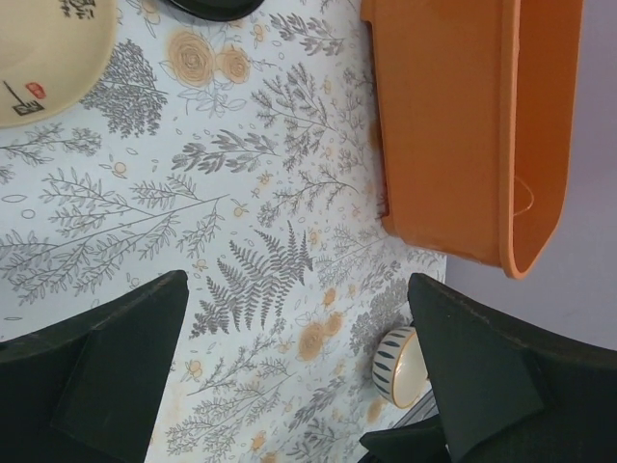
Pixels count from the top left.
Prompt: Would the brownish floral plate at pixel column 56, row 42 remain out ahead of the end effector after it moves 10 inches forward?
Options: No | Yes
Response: No

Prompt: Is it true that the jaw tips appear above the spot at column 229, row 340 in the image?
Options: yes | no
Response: yes

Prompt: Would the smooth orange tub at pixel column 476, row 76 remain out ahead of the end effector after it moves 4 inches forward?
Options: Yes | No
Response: Yes

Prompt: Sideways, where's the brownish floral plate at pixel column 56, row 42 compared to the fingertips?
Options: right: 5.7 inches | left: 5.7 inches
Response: left: 5.7 inches

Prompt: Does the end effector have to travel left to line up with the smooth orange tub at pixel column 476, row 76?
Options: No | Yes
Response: No

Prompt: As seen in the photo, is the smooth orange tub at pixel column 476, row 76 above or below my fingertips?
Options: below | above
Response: above

